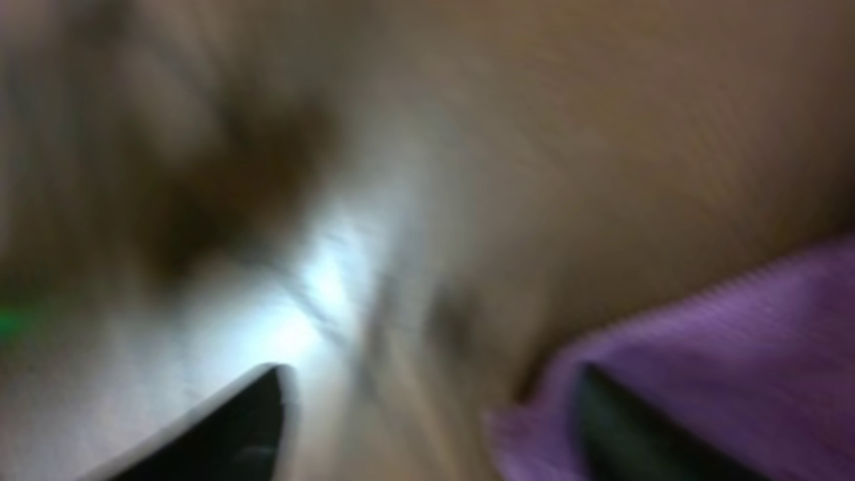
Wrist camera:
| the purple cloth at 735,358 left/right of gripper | right |
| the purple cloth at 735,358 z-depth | 11.4 centimeters |
